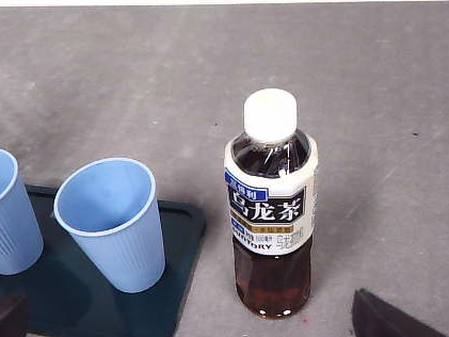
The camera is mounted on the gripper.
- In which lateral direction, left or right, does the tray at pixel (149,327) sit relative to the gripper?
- Left.
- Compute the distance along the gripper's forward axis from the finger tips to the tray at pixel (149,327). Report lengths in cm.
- 23.7 cm.
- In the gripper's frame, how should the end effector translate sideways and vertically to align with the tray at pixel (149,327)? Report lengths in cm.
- 3.5 cm to the left and 18.6 cm down.
